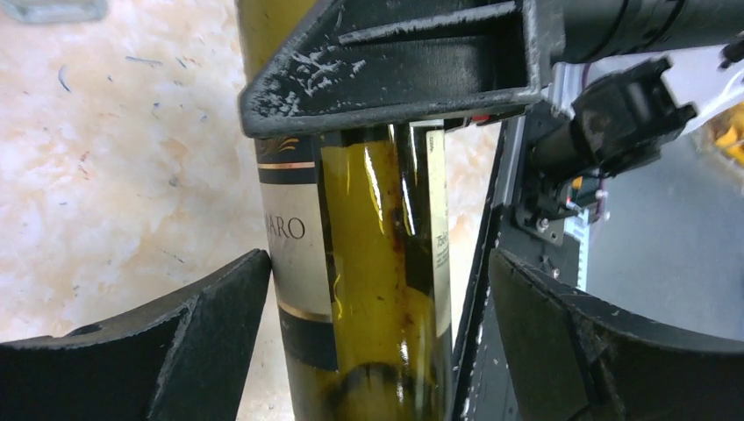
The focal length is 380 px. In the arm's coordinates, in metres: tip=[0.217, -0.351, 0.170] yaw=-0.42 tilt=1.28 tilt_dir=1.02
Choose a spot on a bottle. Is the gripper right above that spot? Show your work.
Bottle: pixel (354, 181)
Spot straight below the gripper: (378, 259)
Offset right in the image ≈ -0.023 m
Offset up in the image ≈ 0.012 m
Image right, in the arm's axes = (cos(yaw), sin(yaw)) = (cos(-0.42), sin(-0.42)) = (0.913, -0.408)
Image up, in the arm's axes = (-sin(yaw), cos(yaw)) = (0.408, 0.913)
Move = offset right · image right + offset up · image up = -0.023 · (0.913, -0.408) + 0.012 · (0.408, 0.913) = (-0.016, 0.020) m
Goal = tip + move = (0.217, -0.351) + (-0.016, 0.020) = (0.201, -0.331) m
Length of the move = √((-0.016)² + 0.020²) = 0.026 m
Lined up (within 0.02 m)? 0.026 ≥ 0.02, so no
